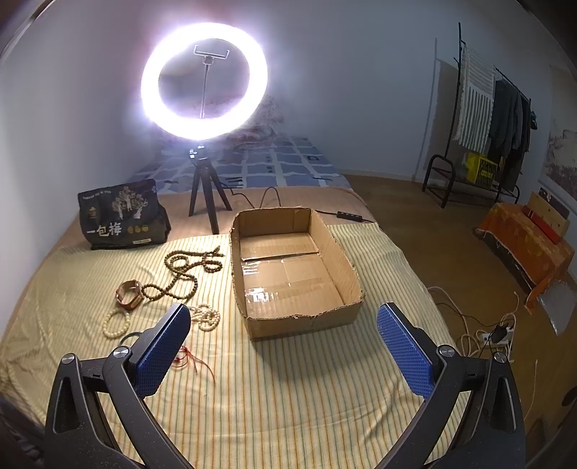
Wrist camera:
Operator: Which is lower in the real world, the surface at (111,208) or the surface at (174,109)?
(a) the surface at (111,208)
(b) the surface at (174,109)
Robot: (a) the surface at (111,208)
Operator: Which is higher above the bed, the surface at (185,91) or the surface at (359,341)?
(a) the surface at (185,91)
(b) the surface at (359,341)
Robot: (a) the surface at (185,91)
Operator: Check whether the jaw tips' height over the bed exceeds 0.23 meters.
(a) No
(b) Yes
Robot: (a) No
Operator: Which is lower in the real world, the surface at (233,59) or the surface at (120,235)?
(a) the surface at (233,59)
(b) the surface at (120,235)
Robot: (b) the surface at (120,235)
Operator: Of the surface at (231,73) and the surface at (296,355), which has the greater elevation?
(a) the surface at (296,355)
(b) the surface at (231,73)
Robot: (b) the surface at (231,73)
